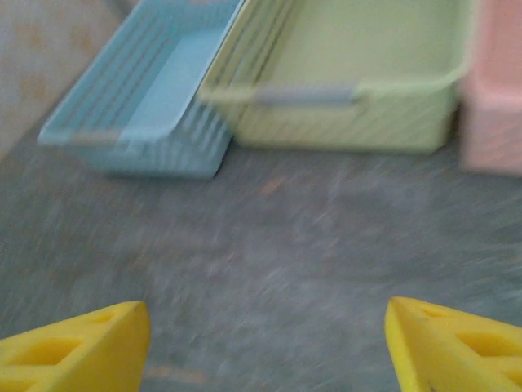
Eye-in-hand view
Using the yellow basket located at (308,73) as the baseline, is the pink basket located at (492,122) closer to the camera or farther from it?
=> closer
Can you say whether moving the gripper left would take it toward the yellow basket located at (308,73)? Write 1 for yes and 0 for no.
=> 0
The pink basket located at (492,122): which way does the blue basket located at (131,118) have to move to get there, right or left?
=> right
To end up at the pink basket located at (492,122), does the blue basket located at (131,118) have to move farther from the camera or closer to it?
=> closer
